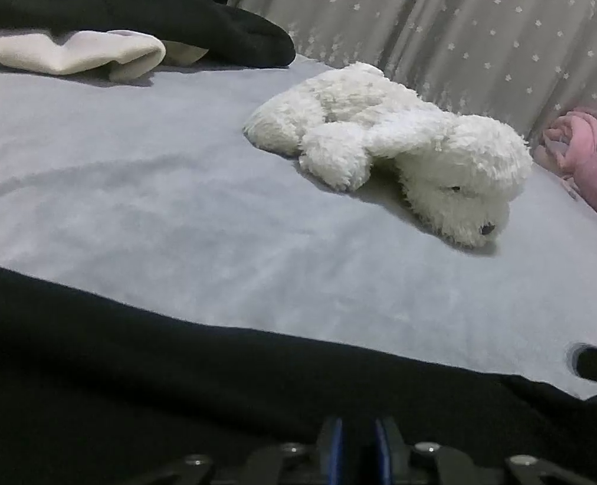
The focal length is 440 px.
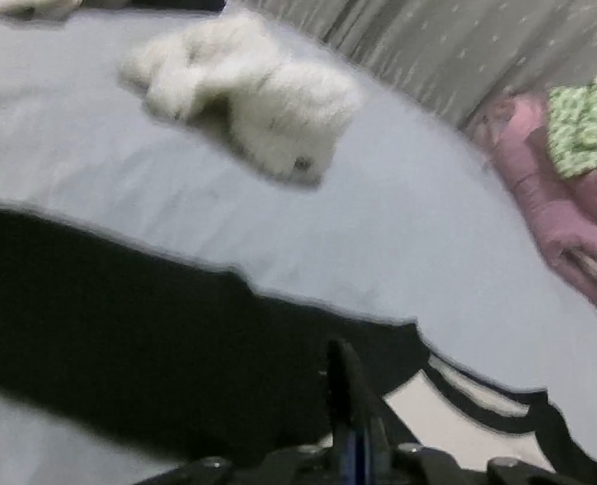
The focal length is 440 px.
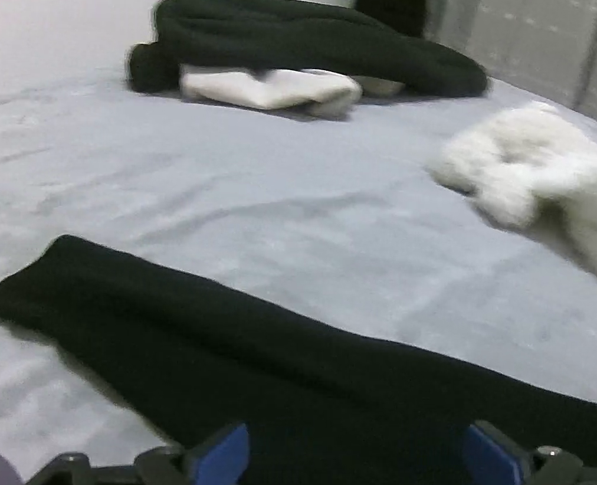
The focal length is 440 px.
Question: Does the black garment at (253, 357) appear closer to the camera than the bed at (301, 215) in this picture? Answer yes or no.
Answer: Yes.

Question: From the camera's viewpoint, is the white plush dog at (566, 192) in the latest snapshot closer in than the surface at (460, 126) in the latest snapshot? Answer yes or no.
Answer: Yes.

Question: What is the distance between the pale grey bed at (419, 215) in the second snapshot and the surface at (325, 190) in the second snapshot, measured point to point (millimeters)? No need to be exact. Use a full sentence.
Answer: The Euclidean distance from the pale grey bed at (419, 215) in the second snapshot to the surface at (325, 190) in the second snapshot measures 153mm.

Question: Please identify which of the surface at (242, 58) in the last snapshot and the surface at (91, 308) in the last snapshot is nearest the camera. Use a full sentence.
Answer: Comparing the surface at (242, 58) in the last snapshot and the surface at (91, 308) in the last snapshot, the smaller distance from the camera belongs to the surface at (91, 308) in the last snapshot.

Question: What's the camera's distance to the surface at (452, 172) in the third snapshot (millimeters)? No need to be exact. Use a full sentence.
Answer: The distance from the camera to the surface at (452, 172) in the third snapshot is 421mm.

